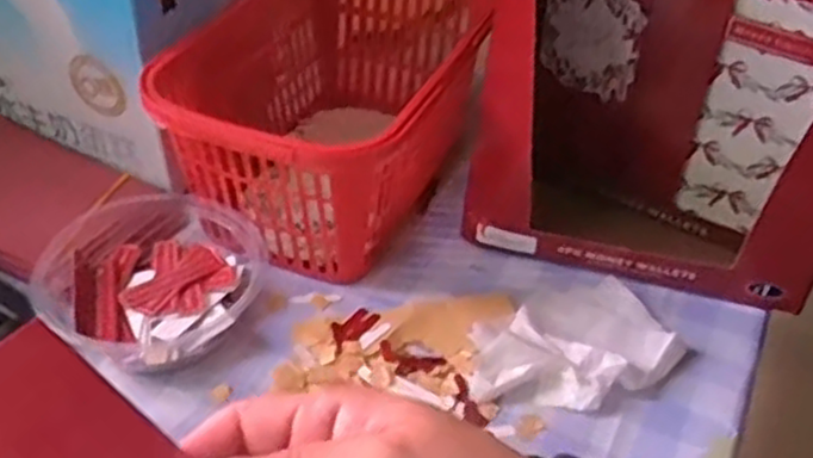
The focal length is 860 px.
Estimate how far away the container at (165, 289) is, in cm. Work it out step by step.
Opposite edges: (30, 282), (262, 282)
Physical span ≈ 12.7 cm
Span in the image = 262 - 30 = 232 px
Distance from the camera = focal length × physical span / span in the image = 860 × 12.7 / 232 = 47.1 cm
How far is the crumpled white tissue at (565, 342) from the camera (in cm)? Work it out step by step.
Opposite edges: (471, 396), (686, 345)
Physical span ≈ 11.8 cm
Span in the image = √((686 - 471)² + (396 - 345)²) = 221 px
Distance from the camera = focal length × physical span / span in the image = 860 × 11.8 / 221 = 45.9 cm
